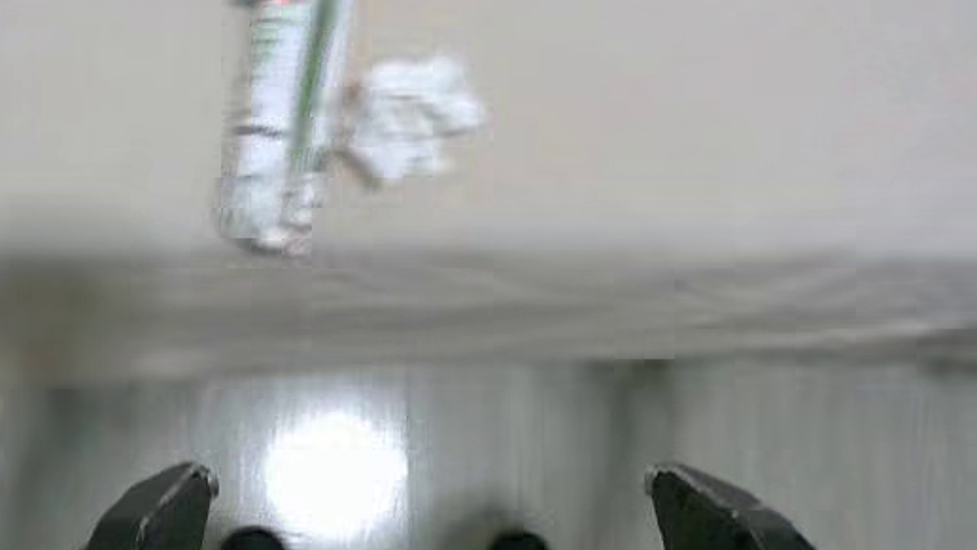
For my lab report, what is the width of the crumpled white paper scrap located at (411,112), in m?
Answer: 0.052 m.
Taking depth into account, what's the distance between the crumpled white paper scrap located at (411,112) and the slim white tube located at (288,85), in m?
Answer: 0.044 m.
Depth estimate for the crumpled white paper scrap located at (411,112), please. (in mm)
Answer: 275 mm.
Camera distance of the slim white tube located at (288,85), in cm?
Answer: 27.1 cm.
